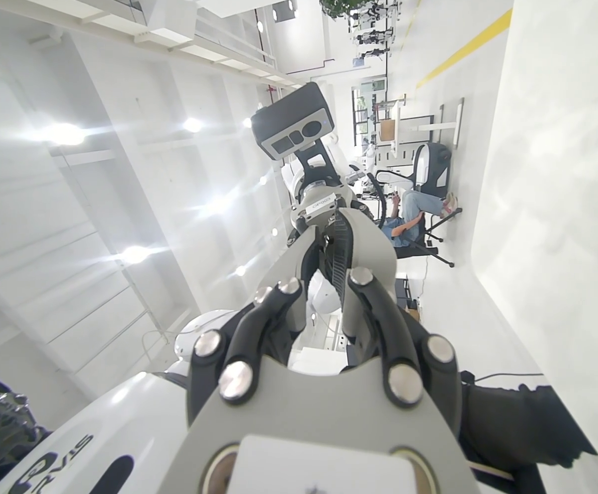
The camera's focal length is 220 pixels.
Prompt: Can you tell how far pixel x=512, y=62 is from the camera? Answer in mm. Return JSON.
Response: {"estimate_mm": 272}

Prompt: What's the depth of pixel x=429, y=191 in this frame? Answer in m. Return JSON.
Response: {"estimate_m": 2.509}

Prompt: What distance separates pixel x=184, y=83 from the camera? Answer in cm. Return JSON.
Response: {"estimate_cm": 451.3}

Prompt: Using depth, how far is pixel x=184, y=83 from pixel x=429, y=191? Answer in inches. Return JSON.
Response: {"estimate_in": 204.2}

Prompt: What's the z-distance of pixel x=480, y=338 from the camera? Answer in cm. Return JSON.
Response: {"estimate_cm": 194.8}

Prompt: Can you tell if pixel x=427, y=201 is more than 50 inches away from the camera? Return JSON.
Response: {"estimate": true}

